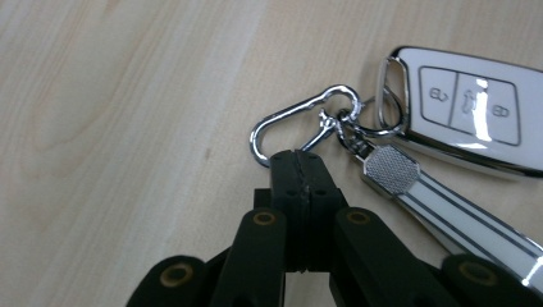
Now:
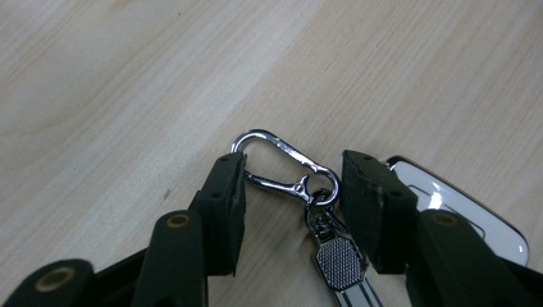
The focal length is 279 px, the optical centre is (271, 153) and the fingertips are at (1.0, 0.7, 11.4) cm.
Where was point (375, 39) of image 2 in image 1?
out of view
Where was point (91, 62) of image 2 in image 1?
[103, 61]
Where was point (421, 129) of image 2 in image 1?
[428, 17]
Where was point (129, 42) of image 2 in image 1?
[131, 33]
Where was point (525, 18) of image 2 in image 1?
out of view
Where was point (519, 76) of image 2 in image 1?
out of view
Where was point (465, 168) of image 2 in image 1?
[486, 37]
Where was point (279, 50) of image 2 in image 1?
out of view
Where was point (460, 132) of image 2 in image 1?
[468, 6]
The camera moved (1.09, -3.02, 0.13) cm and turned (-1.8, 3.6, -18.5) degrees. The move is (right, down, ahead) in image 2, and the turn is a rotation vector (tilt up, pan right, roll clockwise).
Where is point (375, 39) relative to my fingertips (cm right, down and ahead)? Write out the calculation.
Match in image 1: out of view, so can't triangulate
Depth ≈ 13.1 cm
Right of the camera = (x - centre x) × depth / focal length = (375 - 271) × 13.1 / 279 = 4.9 cm
Down from the camera = (y - centre y) × depth / focal length = (39 - 153) × 13.1 / 279 = -5.4 cm
From the fingertips = (right, down, depth) - fingertips = (4.9, -5.4, 13.1) - (1.0, 0.7, 11.4) = (3.9, -6.1, 1.7) cm
Would closing now pinch that exact spot? no
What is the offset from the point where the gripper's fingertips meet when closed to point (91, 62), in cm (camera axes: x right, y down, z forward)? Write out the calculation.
Match in image 1: (103, 61)
Lens distortion: small
Corrected for the turn = (103, 61) rotated by (1.8, -3.6, 18.5) degrees = (118, -7)
Parallax in y = -7 - 62 = -69 px
Pixels from centre = -7 - 153 = -160 px
Depth = (focal length × move down - pixels from centre × move ahead) / parallax = (279 × (-3.02) - (-160) × 0.13) / (-69) = (-842.58 - (-20.8)) / (-69) = -821.78 / (-69) = 11.9 cm
Right of the camera = (x - centre x) × depth / focal length = (91 - 271) × 11.9 / 279 = -7.7 cm
Down from the camera = (y - centre y) × depth / focal length = (62 - 153) × 11.9 / 279 = -3.9 cm
From the fingertips = (right, down, depth) - fingertips = (-7.7, -3.9, 11.9) - (1.0, 0.7, 11.4) = (-8.7, -4.6, 0.5) cm
Would closing now pinch that exact spot? no
